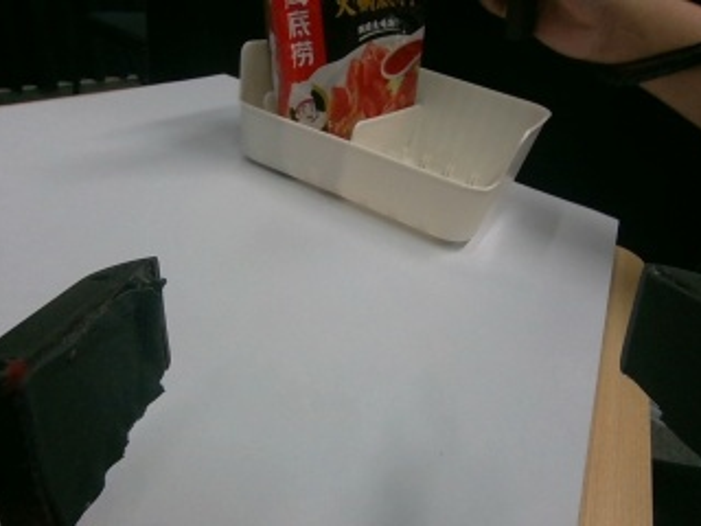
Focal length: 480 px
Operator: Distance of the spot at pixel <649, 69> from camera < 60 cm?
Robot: yes
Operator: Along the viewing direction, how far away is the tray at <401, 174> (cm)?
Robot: 34 cm
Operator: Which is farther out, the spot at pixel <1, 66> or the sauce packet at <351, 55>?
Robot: the spot at pixel <1, 66>
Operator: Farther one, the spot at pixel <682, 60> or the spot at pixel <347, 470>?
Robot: the spot at pixel <682, 60>
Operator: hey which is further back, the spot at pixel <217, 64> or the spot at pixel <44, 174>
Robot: the spot at pixel <217, 64>
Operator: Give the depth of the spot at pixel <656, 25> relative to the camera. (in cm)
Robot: 30 cm
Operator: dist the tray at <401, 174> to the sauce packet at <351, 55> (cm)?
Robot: 11 cm
